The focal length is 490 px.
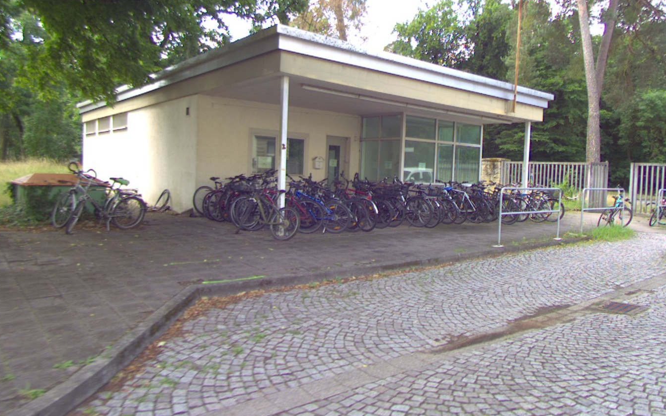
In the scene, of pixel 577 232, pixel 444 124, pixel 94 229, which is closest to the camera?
pixel 94 229

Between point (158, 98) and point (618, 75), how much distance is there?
3109 cm

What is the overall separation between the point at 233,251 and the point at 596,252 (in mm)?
7332

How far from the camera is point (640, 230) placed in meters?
13.5

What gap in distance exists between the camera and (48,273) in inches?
228

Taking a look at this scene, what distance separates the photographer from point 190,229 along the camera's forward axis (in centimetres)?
972

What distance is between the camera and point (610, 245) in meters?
11.1

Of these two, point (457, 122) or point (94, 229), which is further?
point (457, 122)

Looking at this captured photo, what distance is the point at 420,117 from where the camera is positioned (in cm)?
1517

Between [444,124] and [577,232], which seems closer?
[577,232]

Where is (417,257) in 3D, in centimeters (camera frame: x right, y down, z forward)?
(140, 79, 814)

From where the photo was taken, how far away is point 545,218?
1472 cm

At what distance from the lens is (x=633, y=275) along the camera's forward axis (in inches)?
325

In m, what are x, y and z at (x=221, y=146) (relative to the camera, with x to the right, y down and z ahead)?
(-2.91, -1.54, 12.71)

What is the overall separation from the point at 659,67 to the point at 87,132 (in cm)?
3357

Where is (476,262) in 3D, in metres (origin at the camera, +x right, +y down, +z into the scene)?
(2.46, 0.90, 8.47)

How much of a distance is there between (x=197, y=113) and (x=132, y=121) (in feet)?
18.4

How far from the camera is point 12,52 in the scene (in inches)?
486

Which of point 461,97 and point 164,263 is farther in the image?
point 461,97

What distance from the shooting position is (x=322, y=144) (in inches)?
579

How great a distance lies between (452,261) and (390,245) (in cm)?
117

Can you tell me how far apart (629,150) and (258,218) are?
5846 centimetres

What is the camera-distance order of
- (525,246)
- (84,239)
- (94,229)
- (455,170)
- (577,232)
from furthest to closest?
(455,170) > (577,232) > (525,246) > (94,229) > (84,239)
